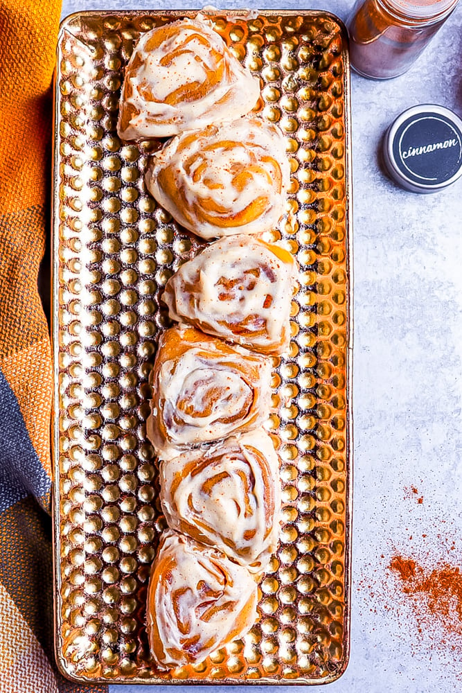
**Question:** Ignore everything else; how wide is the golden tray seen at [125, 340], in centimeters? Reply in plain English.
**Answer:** The golden tray seen at [125, 340] measures 17 centimeters across.

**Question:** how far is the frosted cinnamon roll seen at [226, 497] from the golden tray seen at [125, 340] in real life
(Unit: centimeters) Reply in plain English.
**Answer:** The distance separating the golden tray seen at [125, 340] and the frosted cinnamon roll seen at [226, 497] is roughly 11 centimeters.

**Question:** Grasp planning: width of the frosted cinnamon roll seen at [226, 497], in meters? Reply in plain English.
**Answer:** From the image, the width of the frosted cinnamon roll seen at [226, 497] is estimated at 0.07 meters.

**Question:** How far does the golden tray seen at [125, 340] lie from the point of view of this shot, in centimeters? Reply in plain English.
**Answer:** In camera coordinates, the golden tray seen at [125, 340] has a depth of 62 centimeters.

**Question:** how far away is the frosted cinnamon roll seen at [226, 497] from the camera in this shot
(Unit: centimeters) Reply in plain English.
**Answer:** The frosted cinnamon roll seen at [226, 497] sits 58 centimeters from the camera.

